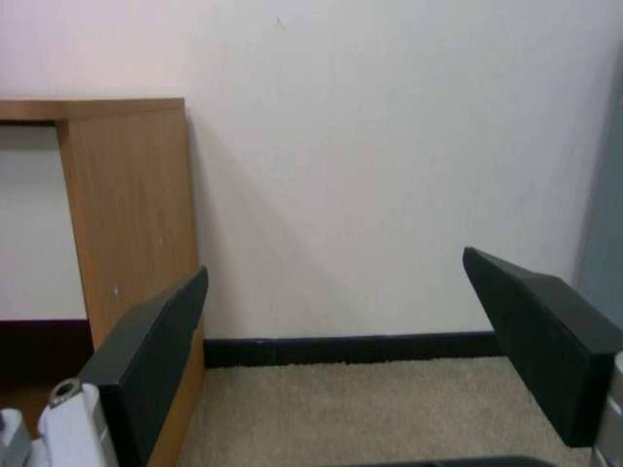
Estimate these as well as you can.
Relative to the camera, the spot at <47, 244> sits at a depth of 30.9 cm.
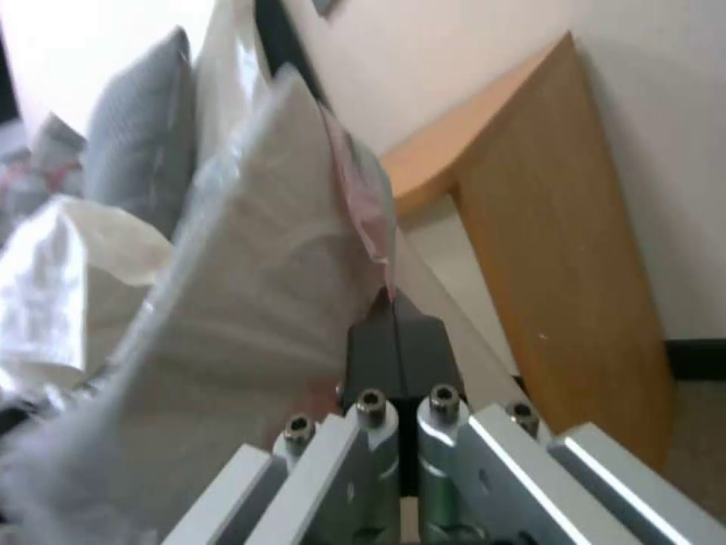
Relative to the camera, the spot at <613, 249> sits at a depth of 48.7 cm.
